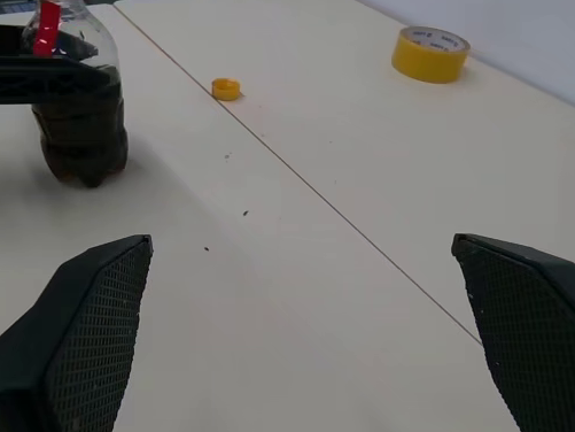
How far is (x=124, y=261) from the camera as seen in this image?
8.7 centimetres

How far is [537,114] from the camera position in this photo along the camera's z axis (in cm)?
54.2

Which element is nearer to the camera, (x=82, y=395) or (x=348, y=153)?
(x=82, y=395)

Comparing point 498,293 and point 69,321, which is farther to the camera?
point 498,293

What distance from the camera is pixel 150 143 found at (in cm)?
39.5

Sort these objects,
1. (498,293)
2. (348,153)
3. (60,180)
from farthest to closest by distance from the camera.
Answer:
(348,153) > (60,180) > (498,293)

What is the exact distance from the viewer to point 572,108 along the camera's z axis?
56.6 cm

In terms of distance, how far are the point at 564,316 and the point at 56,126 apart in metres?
0.311

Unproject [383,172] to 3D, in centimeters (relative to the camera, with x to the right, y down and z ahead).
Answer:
(8.6, -3.9, 40.5)

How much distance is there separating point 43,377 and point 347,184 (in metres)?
0.344

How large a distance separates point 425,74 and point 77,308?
56.2 centimetres

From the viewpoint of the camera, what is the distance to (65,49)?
278 millimetres

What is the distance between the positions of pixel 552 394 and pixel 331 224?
0.902 feet

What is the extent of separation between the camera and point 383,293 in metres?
0.304

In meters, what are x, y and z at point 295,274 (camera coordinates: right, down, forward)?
(0.005, 0.039, 0.306)

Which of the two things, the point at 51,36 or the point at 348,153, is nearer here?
the point at 51,36

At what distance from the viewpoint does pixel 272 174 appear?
0.385 meters

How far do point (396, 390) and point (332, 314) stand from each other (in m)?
0.057

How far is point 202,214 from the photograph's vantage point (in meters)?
0.337

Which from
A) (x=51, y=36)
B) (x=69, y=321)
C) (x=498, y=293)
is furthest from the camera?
(x=51, y=36)

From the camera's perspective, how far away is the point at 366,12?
0.741 meters

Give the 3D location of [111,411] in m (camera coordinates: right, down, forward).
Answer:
(-0.030, 0.034, 0.076)
